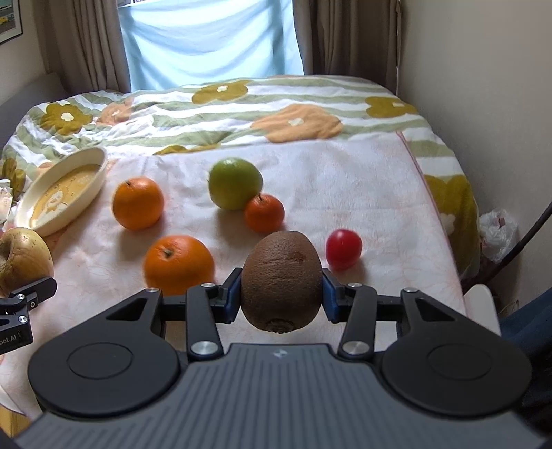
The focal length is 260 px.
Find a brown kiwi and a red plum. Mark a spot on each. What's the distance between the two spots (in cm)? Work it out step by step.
Brown kiwi: pixel (281, 279), depth ≈ 11.5 cm
Red plum: pixel (343, 248), depth ≈ 19.5 cm
Difference across the image ≈ 4.9 cm
Depth difference = 19.5 − 11.5 = 8.0 cm
Total distance = √(difference across the image² + depth difference²) = √(4.9² + 8.0²) = 9.4 cm
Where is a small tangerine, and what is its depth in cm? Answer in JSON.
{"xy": [264, 212], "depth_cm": 22.7}
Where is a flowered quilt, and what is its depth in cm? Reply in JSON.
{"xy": [241, 104], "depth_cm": 92.4}
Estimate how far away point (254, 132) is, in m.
0.76
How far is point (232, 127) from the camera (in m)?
0.81
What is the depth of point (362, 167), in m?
0.30
